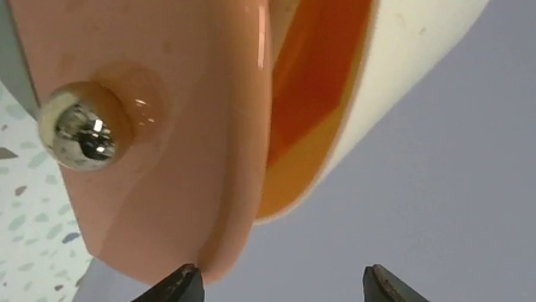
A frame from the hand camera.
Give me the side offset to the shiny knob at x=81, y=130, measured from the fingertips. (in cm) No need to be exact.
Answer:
left: 5
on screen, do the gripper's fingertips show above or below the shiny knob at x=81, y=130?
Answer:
below
